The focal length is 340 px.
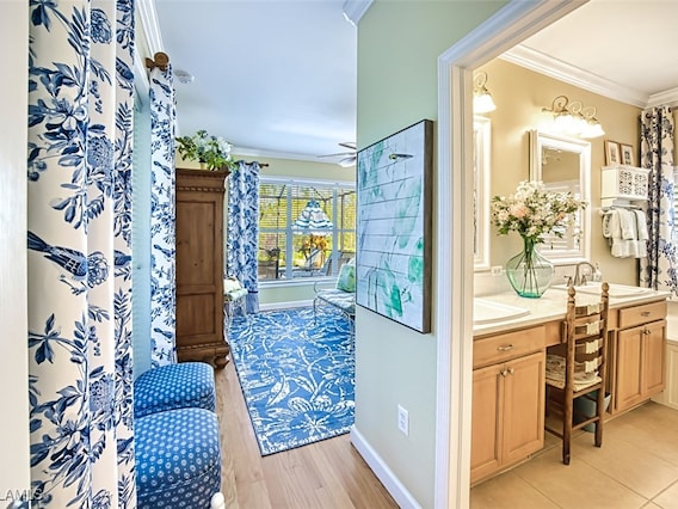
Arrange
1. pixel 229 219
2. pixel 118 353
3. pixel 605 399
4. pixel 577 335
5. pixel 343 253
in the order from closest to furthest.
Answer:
pixel 118 353 → pixel 577 335 → pixel 605 399 → pixel 229 219 → pixel 343 253

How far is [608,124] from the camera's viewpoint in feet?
9.64

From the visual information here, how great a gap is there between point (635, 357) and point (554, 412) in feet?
2.38

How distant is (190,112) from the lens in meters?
3.83

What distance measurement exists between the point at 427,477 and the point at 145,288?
216cm

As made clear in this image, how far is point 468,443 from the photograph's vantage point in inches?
53.3

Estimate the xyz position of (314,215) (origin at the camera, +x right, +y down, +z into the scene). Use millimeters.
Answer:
(-430, -689, 5946)

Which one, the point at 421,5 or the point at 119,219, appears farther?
the point at 421,5

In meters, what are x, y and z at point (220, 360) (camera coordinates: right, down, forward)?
(-1.16, 1.03, 3.28)

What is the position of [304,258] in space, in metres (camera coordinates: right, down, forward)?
(-0.60, 0.07, 6.00)

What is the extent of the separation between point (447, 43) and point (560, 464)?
230cm

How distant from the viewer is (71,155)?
0.62 metres

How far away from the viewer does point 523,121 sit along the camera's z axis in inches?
97.7

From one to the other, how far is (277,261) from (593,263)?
14.3ft

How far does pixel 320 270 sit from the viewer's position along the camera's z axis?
611 centimetres

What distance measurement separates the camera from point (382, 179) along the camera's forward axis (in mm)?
1737

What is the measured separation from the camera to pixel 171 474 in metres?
1.18

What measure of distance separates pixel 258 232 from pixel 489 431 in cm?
448

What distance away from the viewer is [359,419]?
2.06 metres

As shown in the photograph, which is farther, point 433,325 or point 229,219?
point 229,219

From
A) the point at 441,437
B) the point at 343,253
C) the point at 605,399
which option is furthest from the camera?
the point at 343,253

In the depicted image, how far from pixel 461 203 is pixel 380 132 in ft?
2.38

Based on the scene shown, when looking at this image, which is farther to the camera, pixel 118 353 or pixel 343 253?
pixel 343 253
